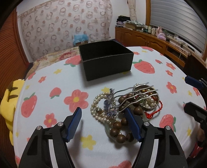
The distance from the spot at pixel (122, 144) to the strawberry-print cloth at pixel (42, 90) is 236 millimeters.
The z-distance from the camera to the open black box at pixel (106, 62) is 171 millimeters.
The distance from the camera to the strawberry-print cloth at pixel (42, 90) is 181 millimeters.
The direct distance between the spot at pixel (62, 30) and the silver hair comb at pixel (135, 93) works out to 2069 millimeters.
Relative to the camera, the spot at pixel (122, 144) sits at a depth of 101 millimeters.
From the viewpoint of this photo, the silver hair comb at pixel (135, 93) is 141 millimeters away.
